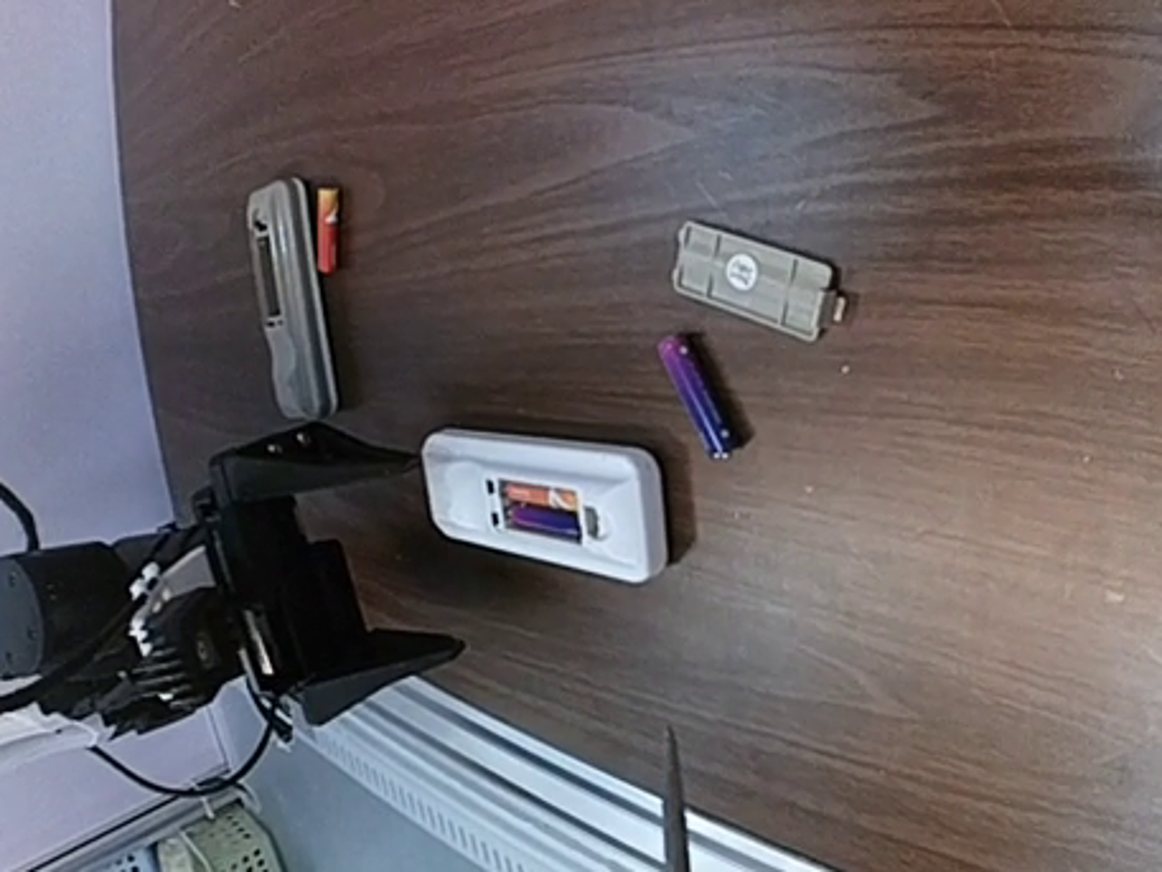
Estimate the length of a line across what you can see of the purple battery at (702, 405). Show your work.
Physical size: about 4.3 cm
Edge pixels: (669, 339), (727, 455)
Apparent size = sqrt((727 - 669)^2 + (455 - 339)^2) = 130 px
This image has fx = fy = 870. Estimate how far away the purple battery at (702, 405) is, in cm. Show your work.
Depth = focal length * physical size / apparent size = 870 * 4.3 / 130 = 28.8 cm
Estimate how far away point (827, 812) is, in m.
0.317
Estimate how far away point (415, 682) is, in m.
0.491
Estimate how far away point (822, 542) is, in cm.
27.8
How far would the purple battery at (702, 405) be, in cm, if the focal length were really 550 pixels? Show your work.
Depth = focal length * physical size / apparent size = 550 * 4.3 / 130 = 18.2 cm
